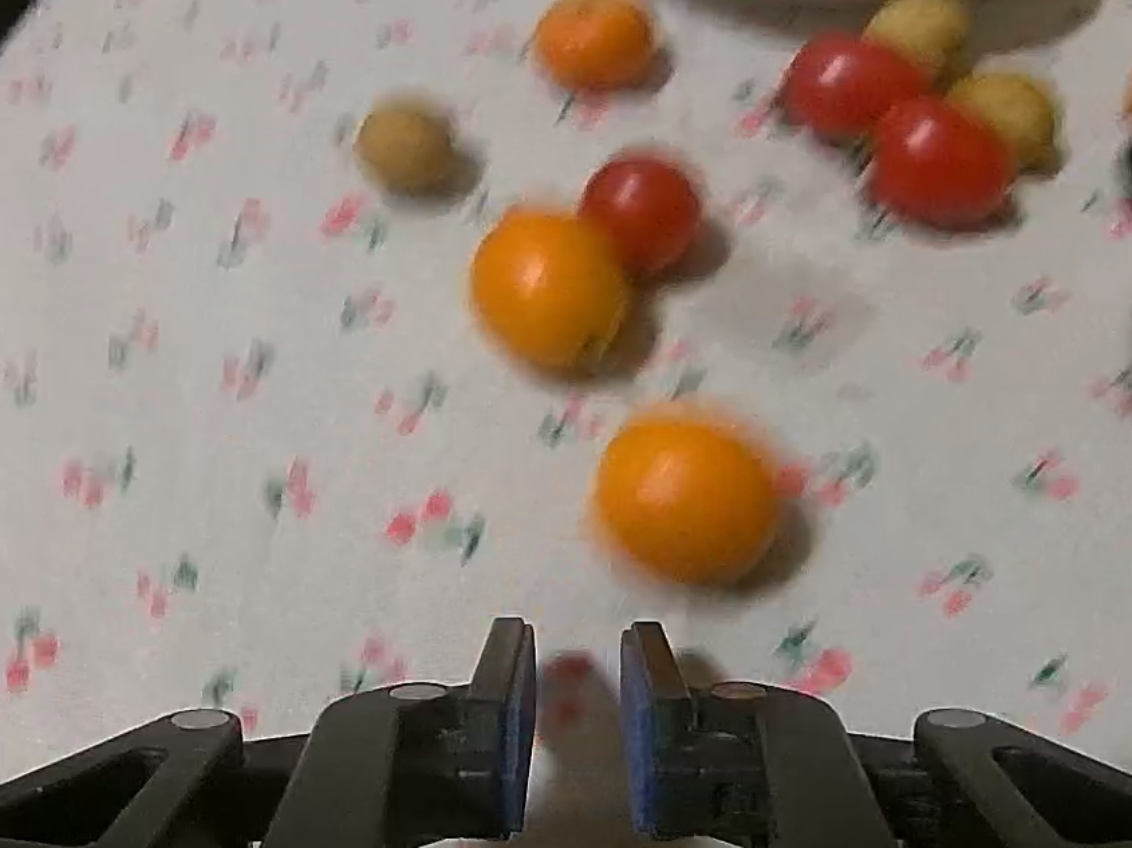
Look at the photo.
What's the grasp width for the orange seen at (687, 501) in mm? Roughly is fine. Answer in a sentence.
Edge to edge, the orange seen at (687, 501) spans 34 millimetres.
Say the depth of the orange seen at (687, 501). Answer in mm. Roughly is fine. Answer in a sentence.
Measured from the camera, the orange seen at (687, 501) is 172 millimetres away.
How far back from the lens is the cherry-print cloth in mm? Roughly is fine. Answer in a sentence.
The distance between the lens and the cherry-print cloth is 219 millimetres.
